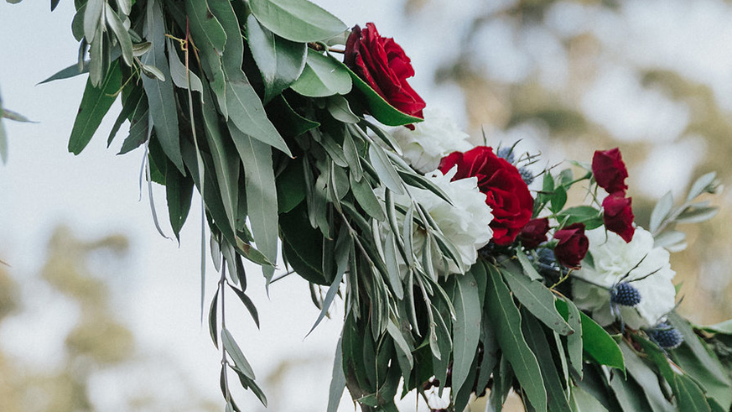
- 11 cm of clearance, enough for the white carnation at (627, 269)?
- yes
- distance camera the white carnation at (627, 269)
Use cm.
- about 80.3 cm
